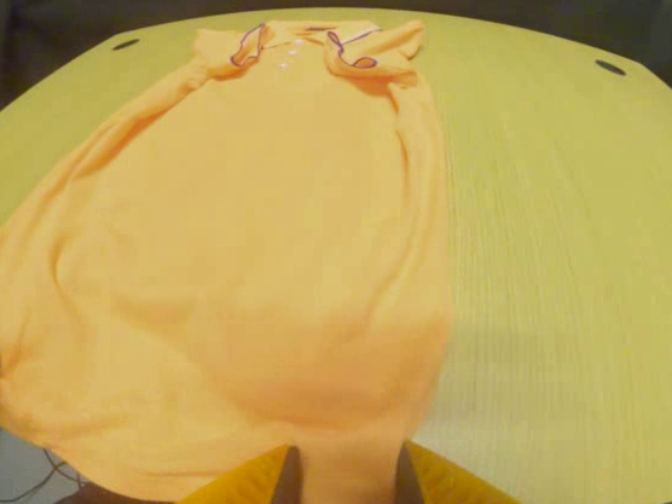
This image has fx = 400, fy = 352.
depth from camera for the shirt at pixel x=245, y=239 0.198 meters
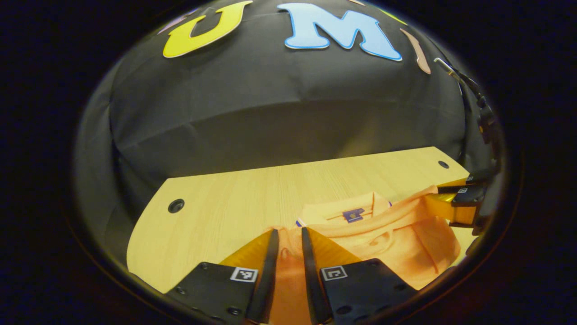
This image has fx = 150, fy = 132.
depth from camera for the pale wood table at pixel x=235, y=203 0.294 meters
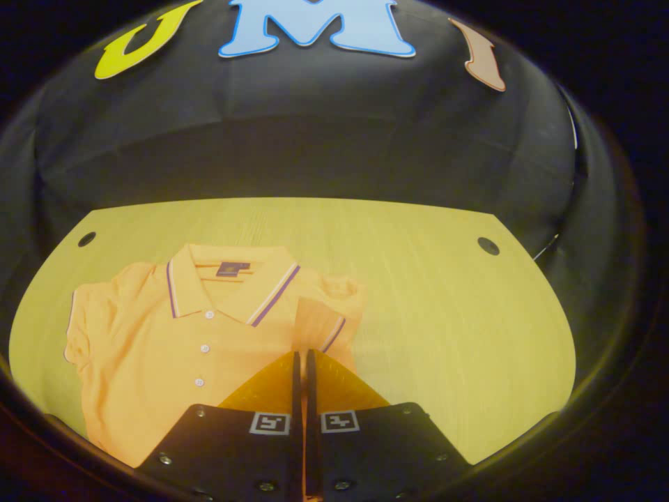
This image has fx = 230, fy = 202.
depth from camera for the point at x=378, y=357 0.192 meters
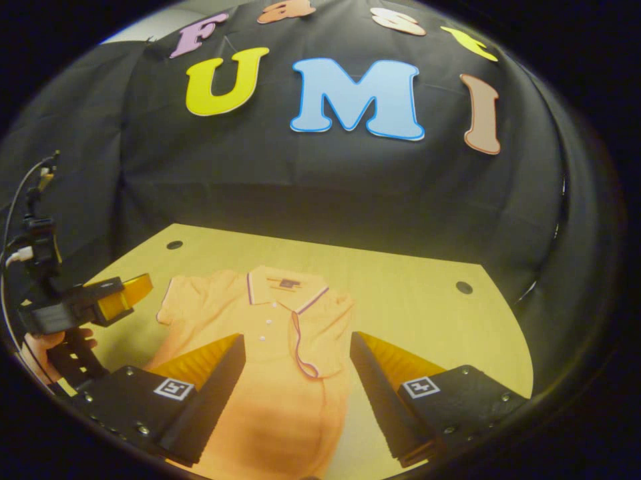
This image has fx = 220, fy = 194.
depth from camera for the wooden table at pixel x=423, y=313 0.376 meters
